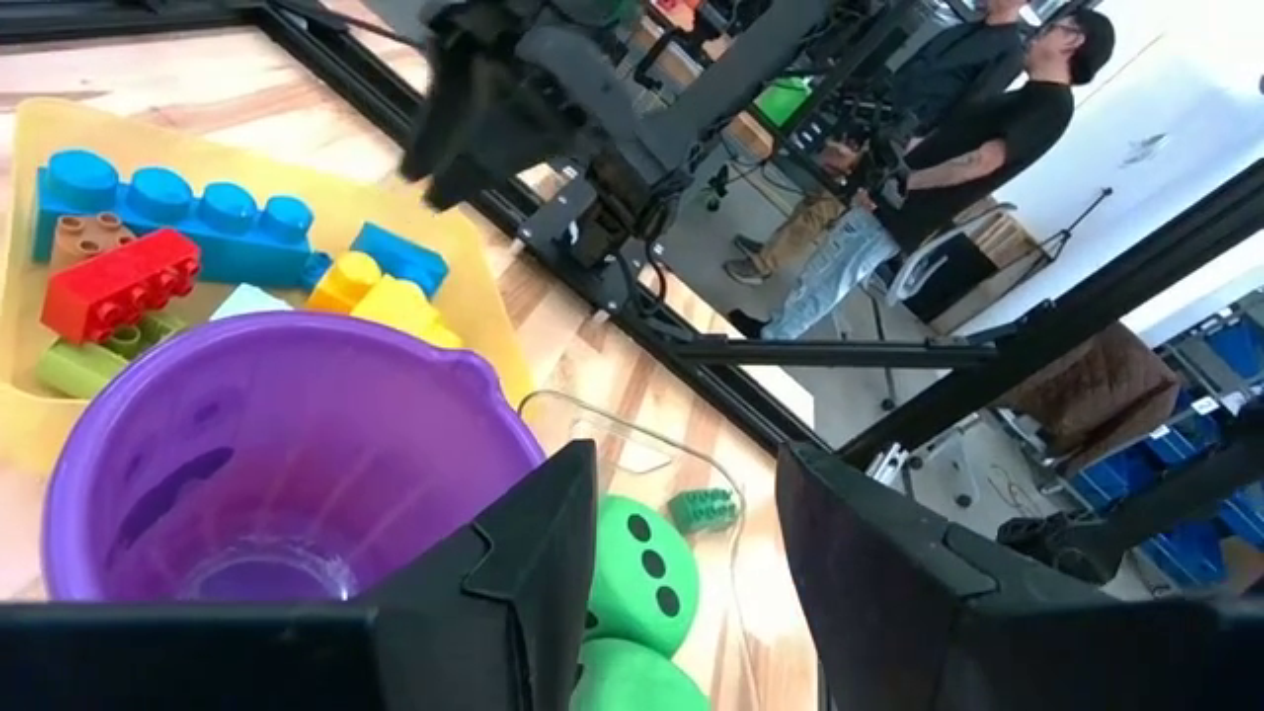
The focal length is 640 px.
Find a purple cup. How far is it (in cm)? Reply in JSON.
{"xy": [301, 443], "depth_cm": 28.3}
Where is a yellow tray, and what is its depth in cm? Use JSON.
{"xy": [60, 125], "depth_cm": 32.4}
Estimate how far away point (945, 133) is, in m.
2.263
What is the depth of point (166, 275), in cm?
31.2
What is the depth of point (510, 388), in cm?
40.5
